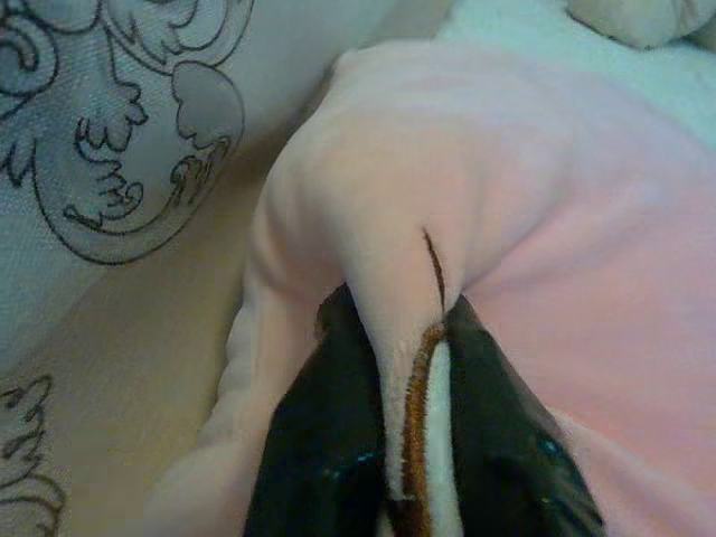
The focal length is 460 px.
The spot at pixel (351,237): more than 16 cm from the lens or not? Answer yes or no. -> no
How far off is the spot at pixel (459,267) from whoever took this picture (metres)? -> 0.083 m or so.
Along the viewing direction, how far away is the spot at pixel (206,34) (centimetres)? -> Somewhere near 15.7 cm.
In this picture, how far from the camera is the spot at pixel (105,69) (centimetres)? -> Somewhere near 11.9 cm.
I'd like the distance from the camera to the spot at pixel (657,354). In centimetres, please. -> Somewhere near 11.4 cm.
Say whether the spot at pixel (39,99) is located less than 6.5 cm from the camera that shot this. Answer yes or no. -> no
